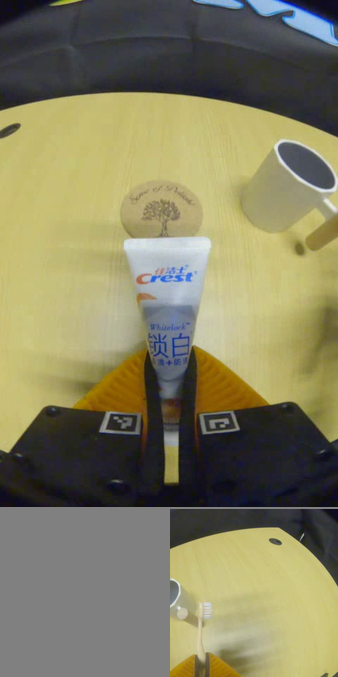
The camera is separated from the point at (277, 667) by 23.0 centimeters.
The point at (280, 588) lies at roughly 36.0 centimeters from the camera.
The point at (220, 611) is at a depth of 28.8 centimeters.
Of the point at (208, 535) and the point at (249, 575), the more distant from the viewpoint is the point at (208, 535).
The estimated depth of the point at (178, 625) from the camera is 24.6 centimeters.
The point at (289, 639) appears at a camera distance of 27.3 centimeters.
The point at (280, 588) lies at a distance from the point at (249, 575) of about 10.7 centimeters.
